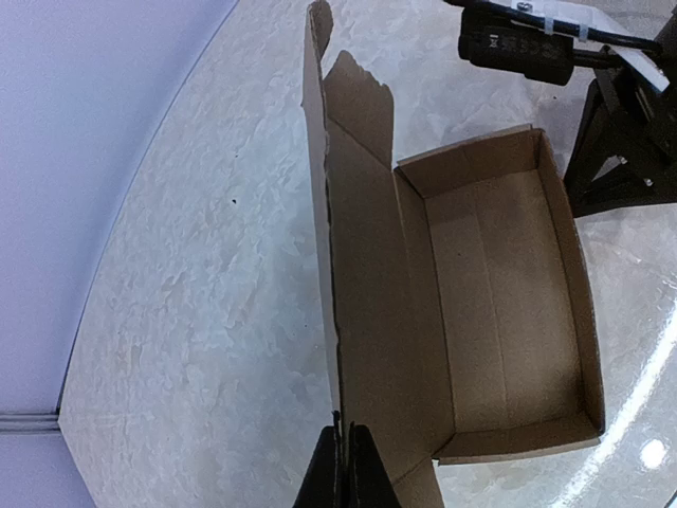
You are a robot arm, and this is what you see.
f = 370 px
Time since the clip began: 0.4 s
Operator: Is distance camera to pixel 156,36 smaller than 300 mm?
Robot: no
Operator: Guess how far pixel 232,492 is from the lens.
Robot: 306 mm
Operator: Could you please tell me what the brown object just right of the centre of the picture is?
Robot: An open cardboard box
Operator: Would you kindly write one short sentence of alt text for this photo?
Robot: A robot gripper at the flap of an open, empty cardboard box on a pale, marbled surface.
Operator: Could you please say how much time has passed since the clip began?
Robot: 0.4 s
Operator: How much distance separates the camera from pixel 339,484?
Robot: 68 mm
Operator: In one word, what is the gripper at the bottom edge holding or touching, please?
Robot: Cardboard
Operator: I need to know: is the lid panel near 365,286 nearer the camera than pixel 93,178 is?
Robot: yes
